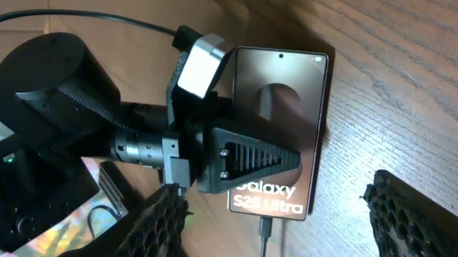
Gripper aimed at the phone, within 44 mm? Reply YES or NO.
YES

Question for the scene: gripper goes 280 mm ahead in its facing direction — is the phone still beyond it? Reply YES or NO.
NO

